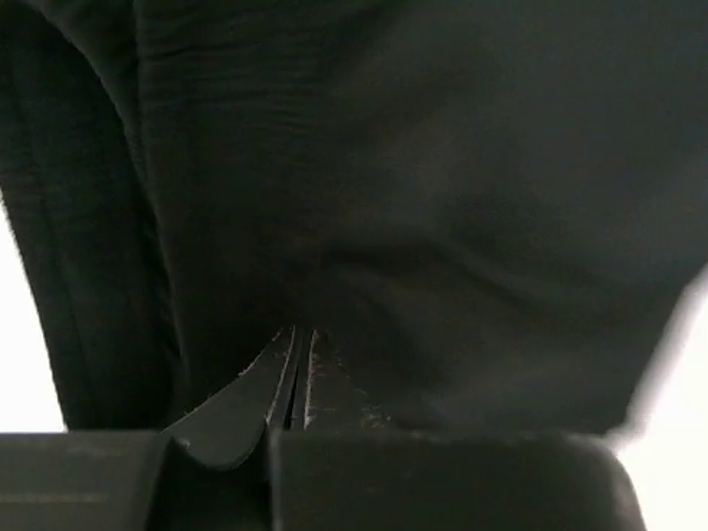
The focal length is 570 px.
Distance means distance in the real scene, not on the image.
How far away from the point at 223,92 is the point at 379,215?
2.46 inches

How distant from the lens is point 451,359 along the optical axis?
0.742ft

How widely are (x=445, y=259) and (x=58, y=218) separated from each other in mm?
127

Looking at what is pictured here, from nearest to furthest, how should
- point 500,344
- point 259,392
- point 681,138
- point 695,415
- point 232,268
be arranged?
1. point 259,392
2. point 232,268
3. point 681,138
4. point 500,344
5. point 695,415

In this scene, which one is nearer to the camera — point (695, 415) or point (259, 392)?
point (259, 392)

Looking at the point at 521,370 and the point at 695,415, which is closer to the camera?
the point at 521,370

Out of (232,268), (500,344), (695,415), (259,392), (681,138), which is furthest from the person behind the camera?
(695,415)

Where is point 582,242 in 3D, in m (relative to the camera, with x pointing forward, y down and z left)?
(0.209, -0.008, -0.083)

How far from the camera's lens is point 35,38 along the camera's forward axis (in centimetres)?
14.6

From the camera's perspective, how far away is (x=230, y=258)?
175mm

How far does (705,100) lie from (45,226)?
217mm

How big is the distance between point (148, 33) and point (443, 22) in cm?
8.2

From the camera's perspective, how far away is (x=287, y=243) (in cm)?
18.3

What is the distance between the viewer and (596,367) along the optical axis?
0.821ft

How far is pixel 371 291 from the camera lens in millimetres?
203

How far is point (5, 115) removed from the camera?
5.86 inches

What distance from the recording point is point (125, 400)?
193 millimetres

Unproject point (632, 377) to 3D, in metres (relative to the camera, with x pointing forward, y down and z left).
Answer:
(0.263, 0.051, -0.127)

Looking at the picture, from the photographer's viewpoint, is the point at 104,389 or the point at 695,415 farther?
the point at 695,415

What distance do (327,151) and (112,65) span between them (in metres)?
0.07

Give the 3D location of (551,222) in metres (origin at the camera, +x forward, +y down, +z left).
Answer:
(0.203, -0.015, -0.069)

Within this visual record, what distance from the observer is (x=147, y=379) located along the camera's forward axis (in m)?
0.20
